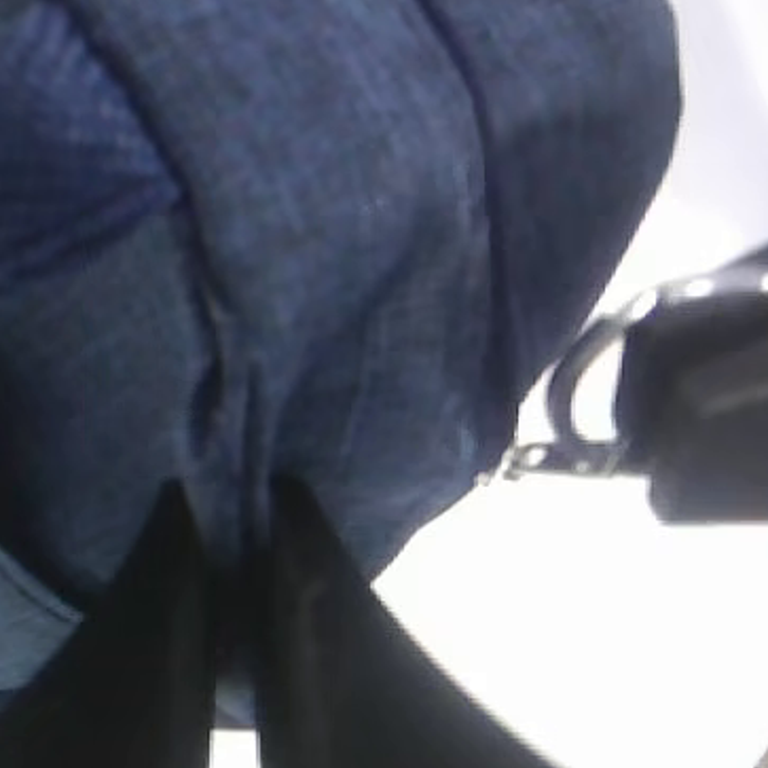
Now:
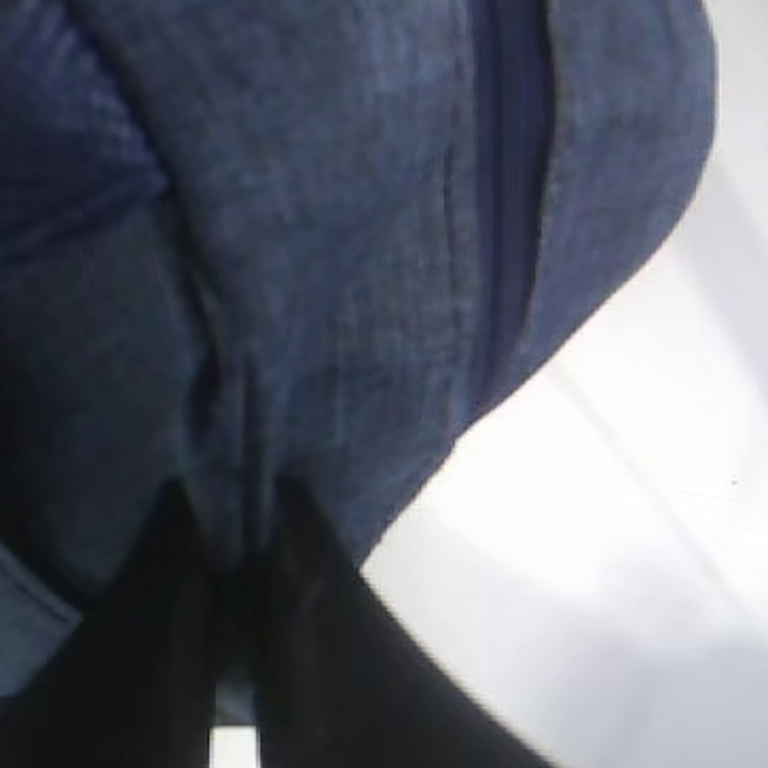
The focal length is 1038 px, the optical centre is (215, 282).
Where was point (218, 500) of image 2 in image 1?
moved
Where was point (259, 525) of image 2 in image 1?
on the gripper
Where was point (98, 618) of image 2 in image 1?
on the gripper
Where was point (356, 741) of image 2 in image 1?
on the gripper
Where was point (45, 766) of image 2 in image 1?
on the gripper
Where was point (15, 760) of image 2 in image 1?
on the gripper
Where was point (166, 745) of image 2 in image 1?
on the gripper
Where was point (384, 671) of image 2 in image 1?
on the gripper
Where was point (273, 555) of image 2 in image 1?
on the gripper
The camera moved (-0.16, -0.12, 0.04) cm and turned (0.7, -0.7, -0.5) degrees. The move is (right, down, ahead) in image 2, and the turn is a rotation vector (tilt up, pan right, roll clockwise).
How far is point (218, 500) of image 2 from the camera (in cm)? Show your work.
Match in image 1: it moved, so can't triangulate
Depth ≈ 9.8 cm
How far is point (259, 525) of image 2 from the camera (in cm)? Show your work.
Match in image 1: it moves with the camera, so can't triangulate
Depth ≈ 10.1 cm
